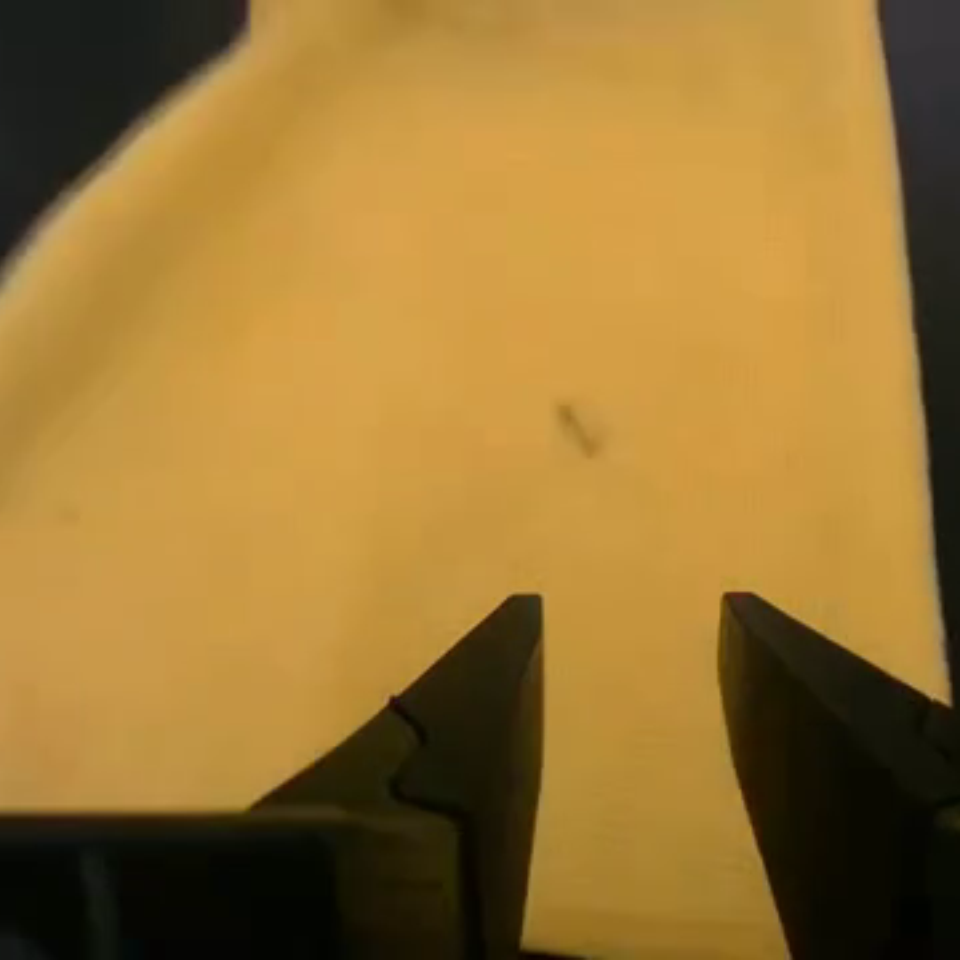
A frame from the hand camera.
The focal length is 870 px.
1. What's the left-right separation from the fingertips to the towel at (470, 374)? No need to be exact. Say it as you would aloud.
Left: three centimetres.
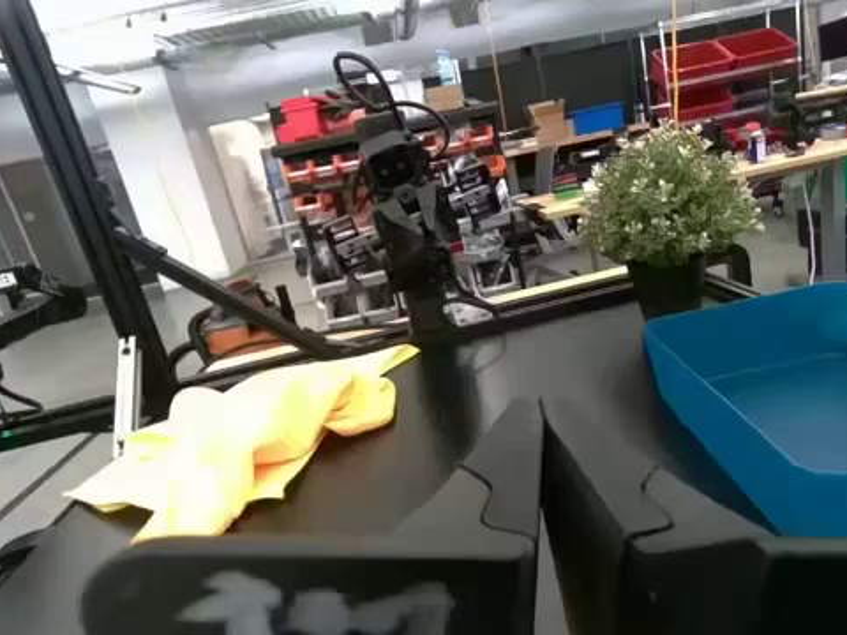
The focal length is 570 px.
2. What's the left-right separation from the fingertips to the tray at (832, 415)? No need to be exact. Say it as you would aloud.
Right: twenty-five centimetres.
